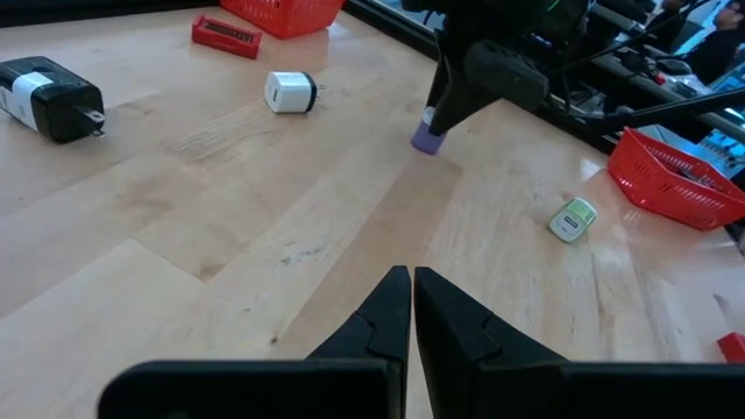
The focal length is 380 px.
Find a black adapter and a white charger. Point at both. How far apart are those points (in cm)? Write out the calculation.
Black adapter: at (52, 99), depth ~ 19.8 cm
White charger: at (289, 90), depth ~ 30.9 cm
Offset across the image ~ 10.9 cm
Depth offset = 30.9 - 19.8 = 11.1 cm
Distance = sqrt(offset across the image**2 + depth offset**2) = sqrt(10.9**2 + 11.1**2) = 15.6 cm
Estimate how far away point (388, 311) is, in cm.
7.6
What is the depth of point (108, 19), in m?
0.332
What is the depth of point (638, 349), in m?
0.272
